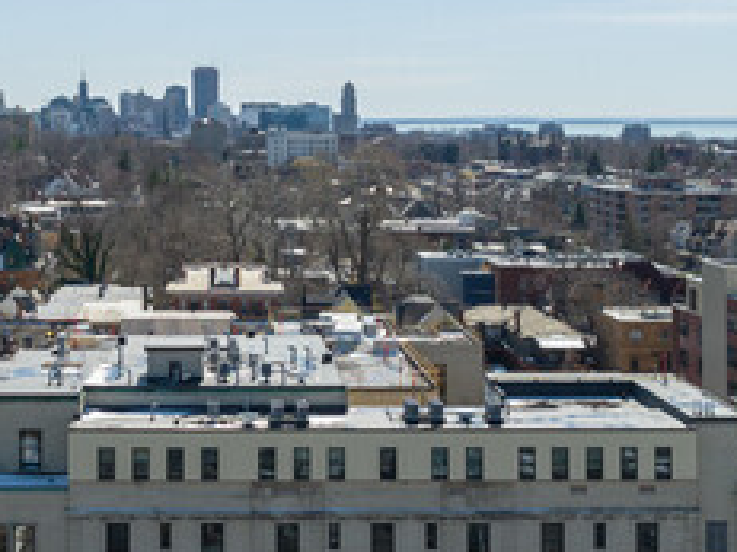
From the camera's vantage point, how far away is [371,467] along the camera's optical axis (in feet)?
208

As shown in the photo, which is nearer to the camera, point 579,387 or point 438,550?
point 438,550

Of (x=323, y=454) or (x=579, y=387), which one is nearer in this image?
(x=323, y=454)

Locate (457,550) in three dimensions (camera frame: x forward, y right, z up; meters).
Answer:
(63.73, 3.52, -11.12)

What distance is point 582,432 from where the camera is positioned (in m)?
64.3

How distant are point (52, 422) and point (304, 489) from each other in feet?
37.0

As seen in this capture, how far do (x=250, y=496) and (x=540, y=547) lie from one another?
12.0m

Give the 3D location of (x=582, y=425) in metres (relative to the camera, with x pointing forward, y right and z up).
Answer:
(65.11, 8.72, -6.16)

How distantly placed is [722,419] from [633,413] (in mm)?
4744

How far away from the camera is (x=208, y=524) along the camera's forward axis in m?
63.1

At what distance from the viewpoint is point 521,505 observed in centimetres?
6396

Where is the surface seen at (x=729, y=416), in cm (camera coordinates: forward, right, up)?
(6566, 1475, -574)

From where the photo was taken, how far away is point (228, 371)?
2770 inches

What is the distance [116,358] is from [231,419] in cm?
1159

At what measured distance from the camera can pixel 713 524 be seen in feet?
214

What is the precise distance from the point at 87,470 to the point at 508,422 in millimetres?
17829

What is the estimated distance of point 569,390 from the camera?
247 feet

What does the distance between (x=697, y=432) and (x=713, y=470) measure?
66.7 inches

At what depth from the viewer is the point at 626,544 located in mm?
64695

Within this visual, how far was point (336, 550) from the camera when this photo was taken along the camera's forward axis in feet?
208
